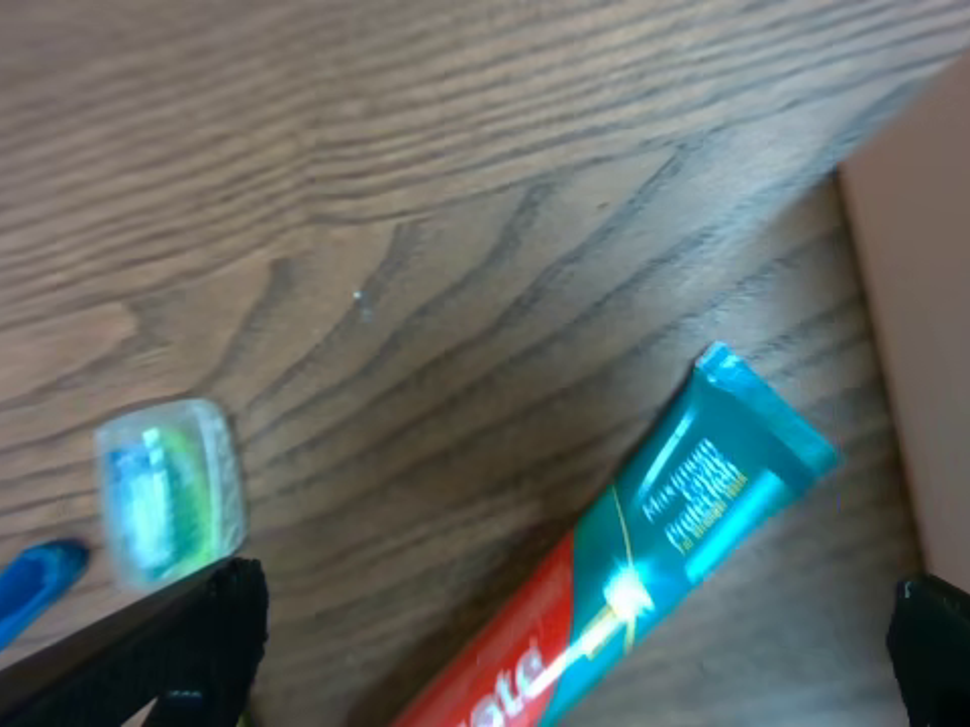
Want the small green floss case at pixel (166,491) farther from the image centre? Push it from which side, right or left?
Right.

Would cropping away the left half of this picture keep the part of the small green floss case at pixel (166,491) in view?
No.

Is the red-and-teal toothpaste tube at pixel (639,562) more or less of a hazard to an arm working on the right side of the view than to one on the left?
More.

